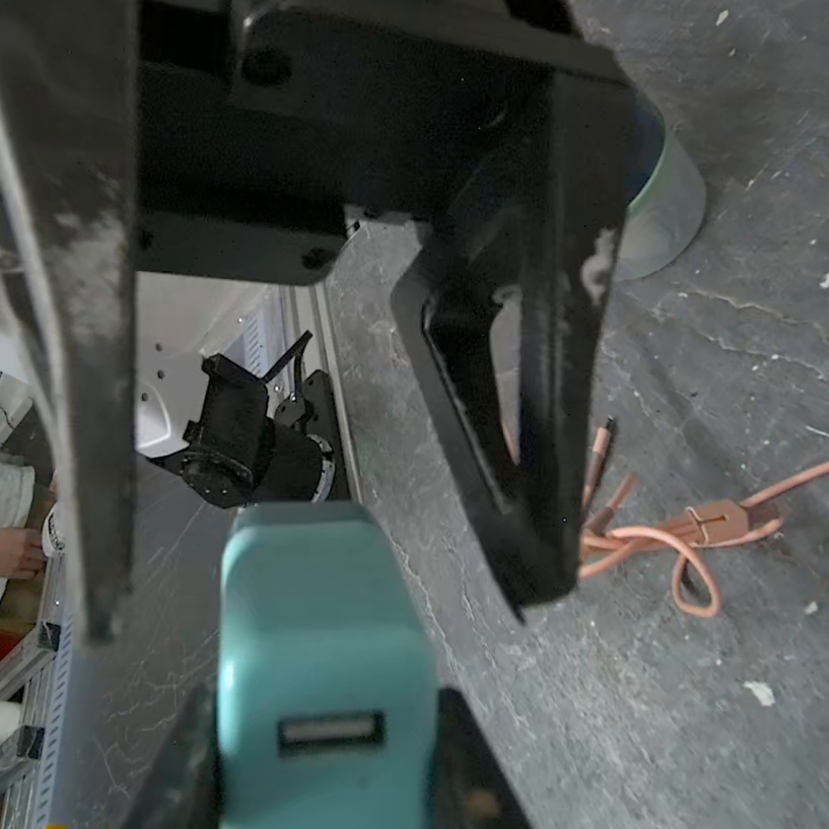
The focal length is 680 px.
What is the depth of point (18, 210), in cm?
8.7
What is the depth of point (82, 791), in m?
0.65
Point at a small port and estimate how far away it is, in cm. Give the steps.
Position in the image: (343, 731)
Opposite edges: (278, 737), (384, 728)
Size in pixels = sqrt((384 - 278)^2 + (737 - 728)^2) = 106 px
Actual size ≈ 1.2 cm
Depth = focal length * actual size / size in pixels = 680 * 1.2 / 106 = 7.7 cm
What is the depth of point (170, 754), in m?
0.08
